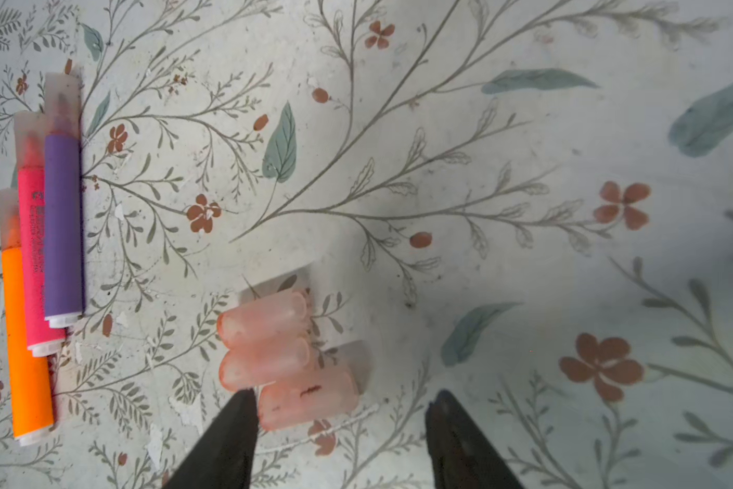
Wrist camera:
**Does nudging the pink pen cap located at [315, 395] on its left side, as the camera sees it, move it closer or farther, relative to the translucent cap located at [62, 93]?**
farther

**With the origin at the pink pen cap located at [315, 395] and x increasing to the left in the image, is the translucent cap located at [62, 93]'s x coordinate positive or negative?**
positive

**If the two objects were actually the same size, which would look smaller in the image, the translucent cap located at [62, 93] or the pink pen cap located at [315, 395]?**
the translucent cap

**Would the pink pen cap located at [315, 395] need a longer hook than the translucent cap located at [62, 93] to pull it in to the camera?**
no

